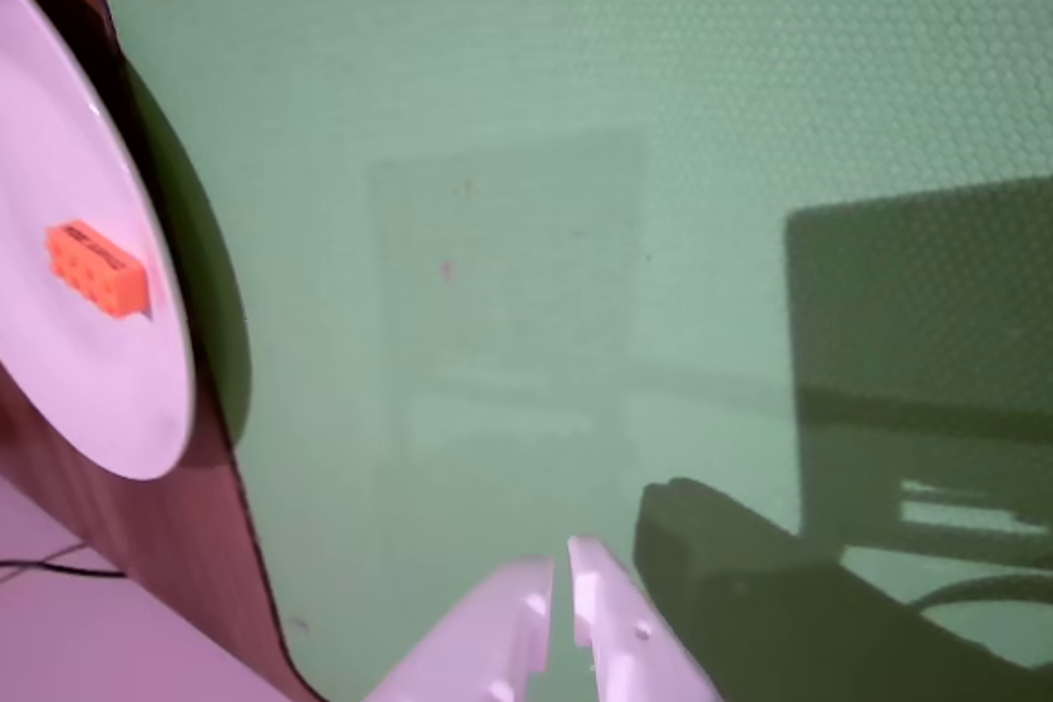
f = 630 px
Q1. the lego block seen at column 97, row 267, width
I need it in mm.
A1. About 20 mm, judging by the image.

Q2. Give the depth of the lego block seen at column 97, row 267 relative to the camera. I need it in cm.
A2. 19.9 cm or so.

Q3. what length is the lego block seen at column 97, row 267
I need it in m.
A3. 0.039 m or so.

